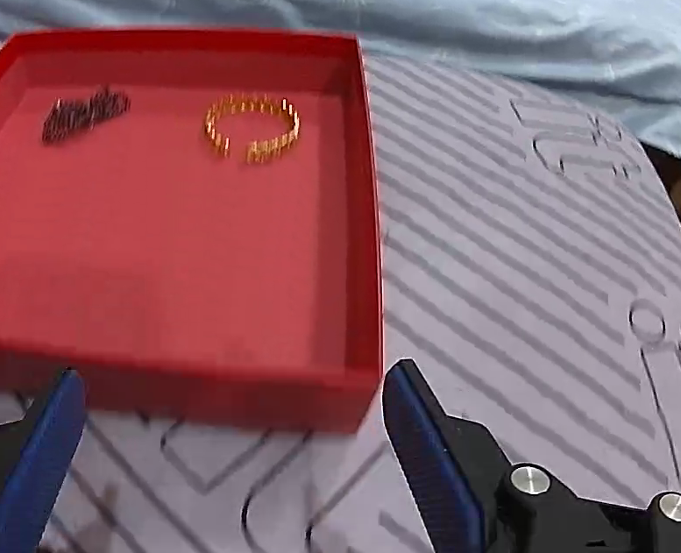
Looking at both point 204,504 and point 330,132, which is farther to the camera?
point 330,132

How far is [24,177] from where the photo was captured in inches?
10.77

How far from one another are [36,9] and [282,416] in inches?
18.62

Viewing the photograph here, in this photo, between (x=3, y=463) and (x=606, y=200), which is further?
(x=606, y=200)

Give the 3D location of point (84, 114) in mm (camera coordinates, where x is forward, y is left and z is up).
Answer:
(303, 159, 102)

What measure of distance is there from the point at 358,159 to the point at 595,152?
20.1 cm

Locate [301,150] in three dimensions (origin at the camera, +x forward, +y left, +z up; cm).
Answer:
(31.2, 2.2, 7.4)

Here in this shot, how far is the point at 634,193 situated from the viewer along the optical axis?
1.099 ft

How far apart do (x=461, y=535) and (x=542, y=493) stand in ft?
0.05

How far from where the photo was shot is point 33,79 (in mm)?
320

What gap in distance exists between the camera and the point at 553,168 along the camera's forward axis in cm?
33.4

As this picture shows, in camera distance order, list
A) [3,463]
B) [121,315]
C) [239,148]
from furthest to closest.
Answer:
[239,148], [121,315], [3,463]

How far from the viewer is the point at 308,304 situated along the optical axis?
0.808 ft

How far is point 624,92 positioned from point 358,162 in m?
0.37

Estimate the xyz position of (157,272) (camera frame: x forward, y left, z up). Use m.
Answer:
(0.247, 0.086, 0.001)

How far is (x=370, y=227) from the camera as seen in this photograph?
0.22 metres

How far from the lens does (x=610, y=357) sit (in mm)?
247

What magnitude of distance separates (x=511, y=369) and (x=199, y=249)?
6.26 inches

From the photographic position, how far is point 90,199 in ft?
0.89

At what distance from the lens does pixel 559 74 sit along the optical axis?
0.47 meters

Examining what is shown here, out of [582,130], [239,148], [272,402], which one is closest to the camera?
[272,402]

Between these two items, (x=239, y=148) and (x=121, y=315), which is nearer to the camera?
(x=121, y=315)

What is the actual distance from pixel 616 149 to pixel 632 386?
0.675 feet
